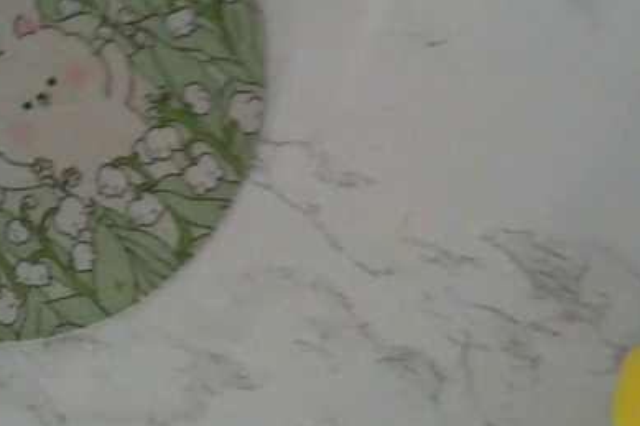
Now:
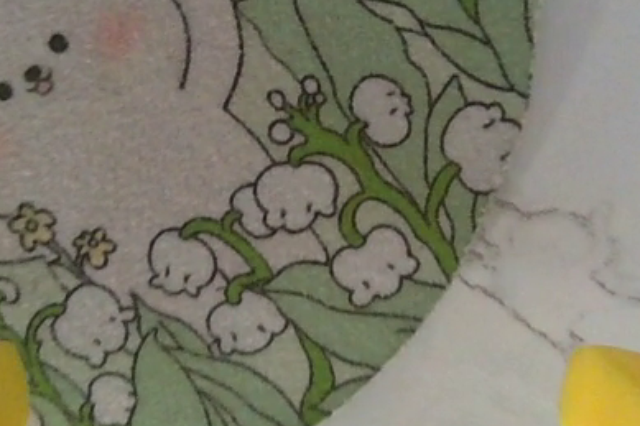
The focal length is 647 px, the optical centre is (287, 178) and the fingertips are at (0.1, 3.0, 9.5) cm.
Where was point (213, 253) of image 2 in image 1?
[127, 174]
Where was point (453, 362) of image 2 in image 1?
[253, 225]
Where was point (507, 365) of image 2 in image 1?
[282, 225]
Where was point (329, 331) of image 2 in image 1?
[186, 209]
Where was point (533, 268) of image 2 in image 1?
[285, 171]
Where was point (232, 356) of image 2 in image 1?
[140, 227]
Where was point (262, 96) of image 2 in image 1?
[142, 97]
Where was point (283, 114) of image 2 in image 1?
[153, 104]
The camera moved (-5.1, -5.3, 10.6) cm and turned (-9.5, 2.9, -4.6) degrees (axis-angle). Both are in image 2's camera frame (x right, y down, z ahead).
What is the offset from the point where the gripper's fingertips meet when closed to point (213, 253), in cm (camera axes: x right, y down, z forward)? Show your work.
Match in image 1: (127, 174)
Lens distortion: small
With the camera's turn undone = (127, 174) rotated by (9.5, -2.9, 4.6) degrees = (94, 50)
Parallax in y = 50 − 253 = -203 px
Pixels from centre = 50 − 178 = -128 px
Depth = (focal length × move down − pixels from centre × move ahead) ÷ parallax = (647 × (-5.3) − (-128) × 10.6) ÷ (-203) = (-3429.1 − (-1356.8)) ÷ (-203) = -2072.3 ÷ (-203) = 10.2 cm
Right of the camera = (x − centre x) × depth ÷ focal length = (213 − 287) × 10.2 ÷ 647 = -1.2 cm
Down from the camera = (y − centre y) × depth ÷ focal length = (253 − 178) × 10.2 ÷ 647 = 1.2 cm
From the fingertips = (right, down, depth) − fingertips = (-1.2, 1.2, 10.2) − (0.1, 3.0, 9.5) = (-1.3, -1.8, 0.7) cm
Between the fingers? maybe
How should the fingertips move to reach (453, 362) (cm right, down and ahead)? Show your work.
Match in image 1: (253, 225)
Lens distortion: small
With the camera's turn undone = (253, 225) rotated by (9.5, -2.9, 4.6) degrees = (221, 113)
Parallax in y = 113 − 362 = -249 px
Pixels from centre = 113 − 178 = -65 px
Depth = (focal length × move down − pixels from centre × move ahead) ÷ parallax = (647 × (-5.3) − (-65) × 10.6) ÷ (-249) = (-3429.1 − (-689)) ÷ (-249) = -2740.1 ÷ (-249) = 11.0 cm
Right of the camera = (x − centre x) × depth ÷ focal length = (453 − 287) × 11.0 ÷ 647 = 2.8 cm
Down from the camera = (y − centre y) × depth ÷ focal length = (362 − 178) × 11.0 ÷ 647 = 3.1 cm
From the fingertips = (right, down, depth) − fingertips = (2.8, 3.1, 11.0) − (0.1, 3.0, 9.5) = (2.7, 0.1, 1.5) cm
Between the fingers? maybe
